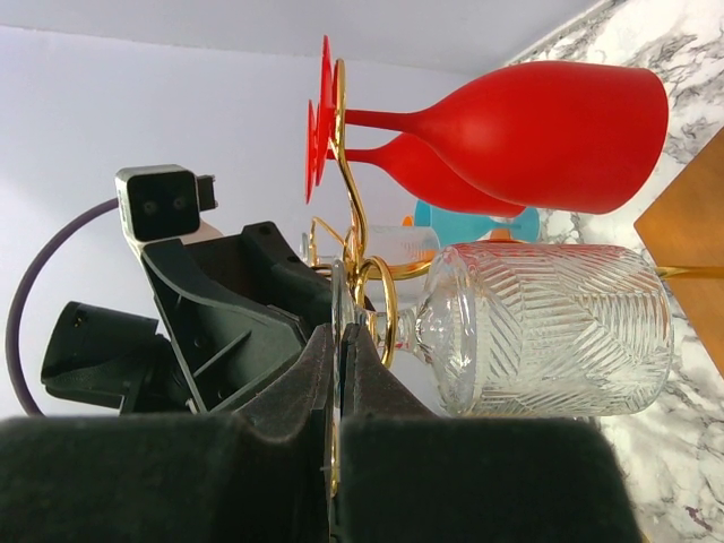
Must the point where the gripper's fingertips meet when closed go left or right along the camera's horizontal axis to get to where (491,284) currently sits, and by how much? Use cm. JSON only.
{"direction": "right", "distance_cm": 4.9}

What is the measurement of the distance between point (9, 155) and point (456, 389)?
924 millimetres

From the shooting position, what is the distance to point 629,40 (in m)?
0.481

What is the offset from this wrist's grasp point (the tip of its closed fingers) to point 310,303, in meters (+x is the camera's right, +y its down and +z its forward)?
(-0.022, -0.005, 0.079)

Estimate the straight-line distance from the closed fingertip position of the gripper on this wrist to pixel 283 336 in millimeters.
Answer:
45

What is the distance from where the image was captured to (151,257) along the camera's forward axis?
0.233 meters

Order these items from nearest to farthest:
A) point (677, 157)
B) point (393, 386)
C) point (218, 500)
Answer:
point (218, 500)
point (393, 386)
point (677, 157)

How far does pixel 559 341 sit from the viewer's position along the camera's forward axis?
0.480ft

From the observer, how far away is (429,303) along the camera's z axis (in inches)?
6.33

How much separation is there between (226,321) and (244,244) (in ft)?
0.233

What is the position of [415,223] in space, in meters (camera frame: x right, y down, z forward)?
(0.078, -0.079, 0.689)

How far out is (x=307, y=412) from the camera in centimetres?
7.6

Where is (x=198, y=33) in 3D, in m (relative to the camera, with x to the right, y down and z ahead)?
(-0.277, -0.400, 0.727)

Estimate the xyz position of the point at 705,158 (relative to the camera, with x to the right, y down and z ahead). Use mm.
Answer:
(284, -97, 365)

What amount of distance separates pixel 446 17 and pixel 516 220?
12.15 inches

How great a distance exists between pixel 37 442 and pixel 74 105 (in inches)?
36.55

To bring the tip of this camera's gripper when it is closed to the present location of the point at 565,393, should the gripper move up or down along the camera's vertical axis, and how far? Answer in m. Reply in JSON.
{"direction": "down", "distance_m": 0.021}

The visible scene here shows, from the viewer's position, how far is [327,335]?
12.9 cm

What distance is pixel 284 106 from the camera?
81.9 cm

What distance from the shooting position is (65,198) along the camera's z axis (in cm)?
78.5

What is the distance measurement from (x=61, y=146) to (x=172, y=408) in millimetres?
675

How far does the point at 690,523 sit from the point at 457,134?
1.360 feet

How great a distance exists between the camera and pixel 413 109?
2.816ft

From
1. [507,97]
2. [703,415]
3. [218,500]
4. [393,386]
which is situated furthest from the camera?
[703,415]

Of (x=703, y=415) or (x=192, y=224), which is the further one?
(x=703, y=415)

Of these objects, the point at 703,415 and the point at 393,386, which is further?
the point at 703,415

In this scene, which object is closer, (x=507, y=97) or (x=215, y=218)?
(x=507, y=97)
